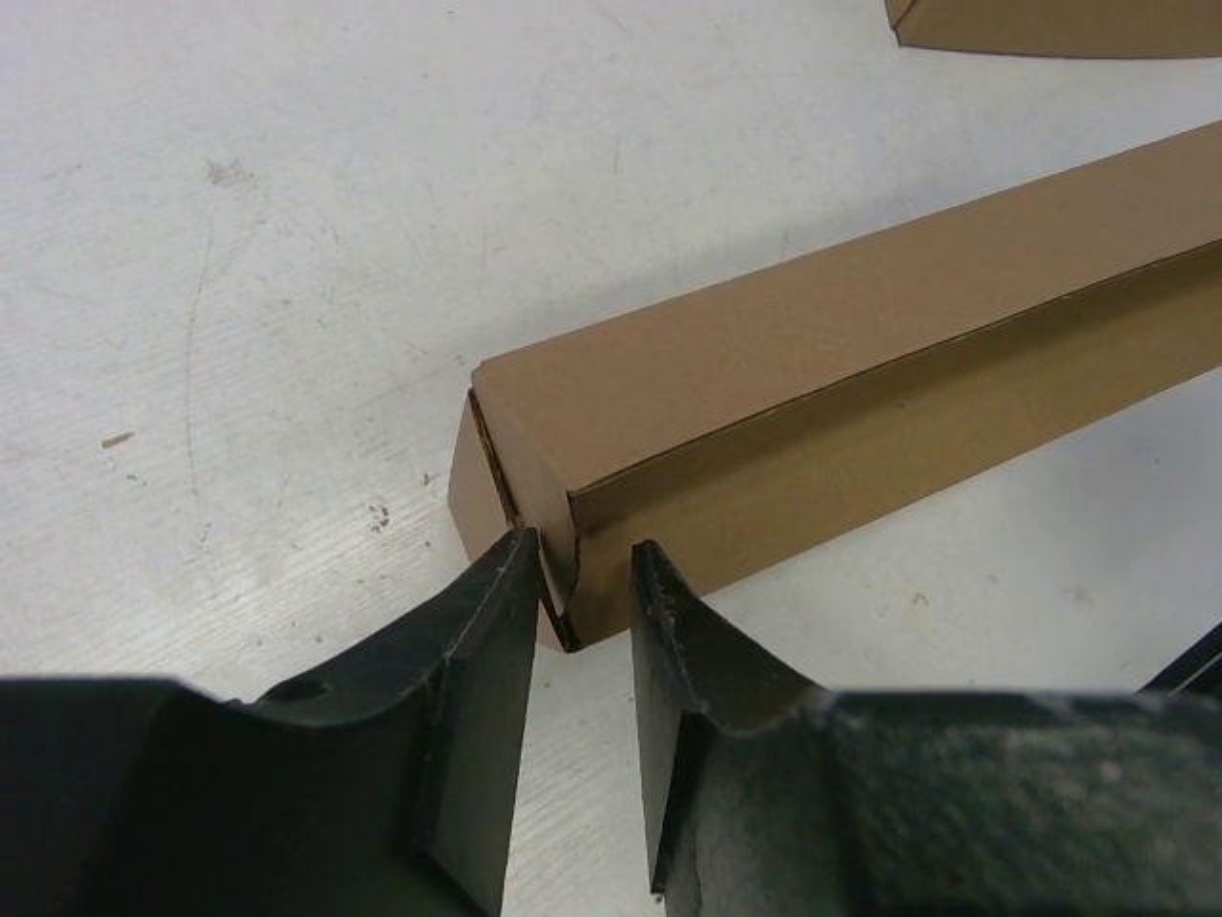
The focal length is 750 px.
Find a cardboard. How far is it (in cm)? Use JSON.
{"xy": [739, 421], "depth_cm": 14.2}
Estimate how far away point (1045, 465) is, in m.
0.408
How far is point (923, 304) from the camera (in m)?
0.170
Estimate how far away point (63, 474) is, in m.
0.302
